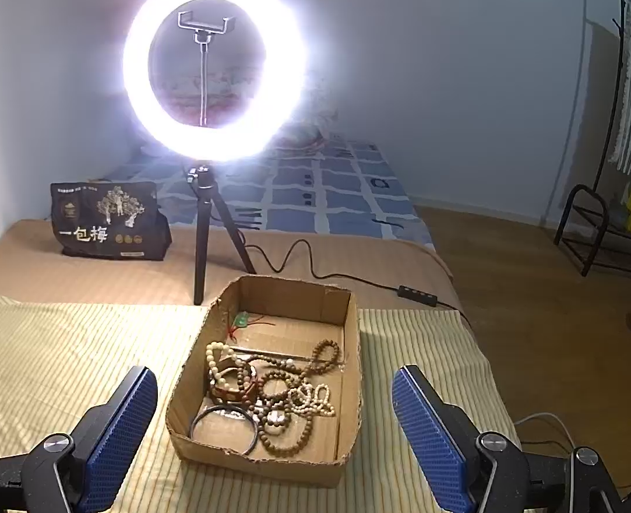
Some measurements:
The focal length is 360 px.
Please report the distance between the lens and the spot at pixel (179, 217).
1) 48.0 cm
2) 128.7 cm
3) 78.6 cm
3) 78.6 cm

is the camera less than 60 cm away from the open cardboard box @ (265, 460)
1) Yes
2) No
1) Yes

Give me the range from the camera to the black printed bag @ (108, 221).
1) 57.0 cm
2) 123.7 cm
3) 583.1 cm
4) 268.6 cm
1) 57.0 cm

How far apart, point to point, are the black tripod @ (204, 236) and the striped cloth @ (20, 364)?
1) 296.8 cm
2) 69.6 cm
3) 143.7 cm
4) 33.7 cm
4) 33.7 cm

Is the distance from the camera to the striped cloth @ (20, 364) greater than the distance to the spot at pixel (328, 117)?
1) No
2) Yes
1) No

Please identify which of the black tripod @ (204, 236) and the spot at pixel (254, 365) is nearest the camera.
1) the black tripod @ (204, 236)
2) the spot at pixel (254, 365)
2) the spot at pixel (254, 365)

